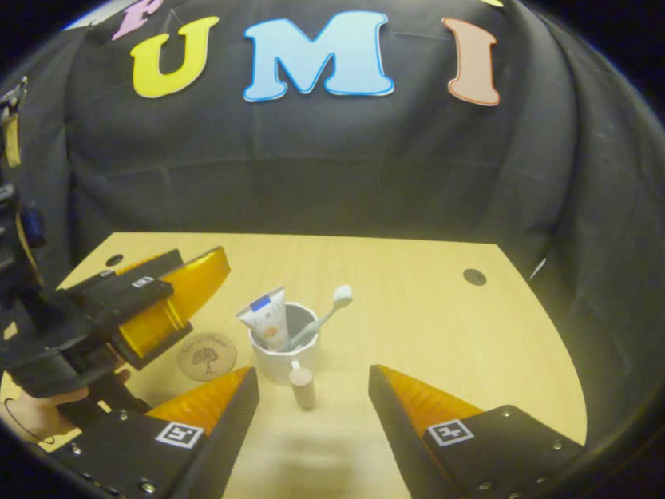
Q1. What's the camera depth reading for pixel (243, 356)?
A. 112.4 cm
B. 29.7 cm
C. 15.3 cm
D. 57.8 cm
A1. B.

Q2. Which would the camera see as farther away: pixel (437, 203) or pixel (298, 443)?
A. pixel (298, 443)
B. pixel (437, 203)
A2. B.

Q3. Tell me how far into the scene pixel (495, 351) sits, measured from the camera.
A. 30.3 cm
B. 146.3 cm
C. 66.5 cm
D. 321.7 cm
A3. A.

Q4. Which is at a greater distance from the camera, pixel (533, 269) or pixel (269, 104)?
A. pixel (269, 104)
B. pixel (533, 269)
A4. B.

Q5. Report the depth value at pixel (487, 399).
A. 23.5 cm
B. 16.4 cm
C. 33.8 cm
D. 11.4 cm
A5. A.

Q6. Now find how far pixel (298, 443) is from pixel (495, 351).
A. 15.7 cm
B. 30.7 cm
C. 60.1 cm
A6. B.

